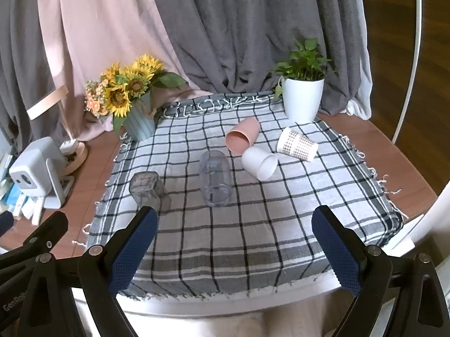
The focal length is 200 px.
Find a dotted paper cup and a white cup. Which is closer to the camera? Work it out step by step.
Dotted paper cup: pixel (297, 144), depth ≈ 47.6 cm
White cup: pixel (260, 162), depth ≈ 42.9 cm
Compare the depths: 42.9 < 47.6
Answer: white cup
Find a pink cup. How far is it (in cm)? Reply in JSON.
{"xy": [243, 135], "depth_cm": 55.6}
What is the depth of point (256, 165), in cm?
43.4
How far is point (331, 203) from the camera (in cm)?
38.7
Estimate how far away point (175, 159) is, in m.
0.555
